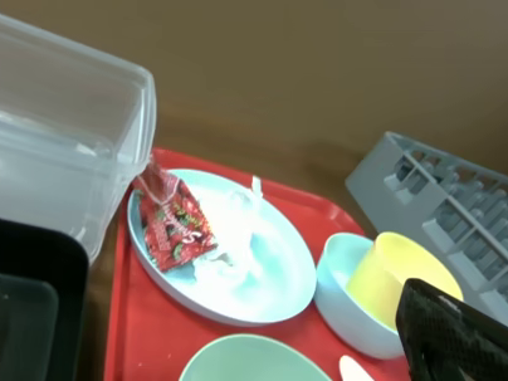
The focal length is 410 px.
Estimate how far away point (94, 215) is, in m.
0.290
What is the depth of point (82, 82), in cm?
40.1
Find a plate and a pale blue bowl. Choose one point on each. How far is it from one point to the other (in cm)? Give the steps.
Plate: pixel (254, 299), depth ≈ 34.4 cm
Pale blue bowl: pixel (360, 330), depth ≈ 33.0 cm
Gap across the image ≈ 8.7 cm
Depth gap = 34.4 − 33.0 = 1.4 cm
Distance = √(gap across the image² + depth gap²) = √(8.7² + 1.4²) = 8.8 cm
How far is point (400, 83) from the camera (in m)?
0.651
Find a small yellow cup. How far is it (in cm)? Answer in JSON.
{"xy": [396, 260], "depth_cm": 33.9}
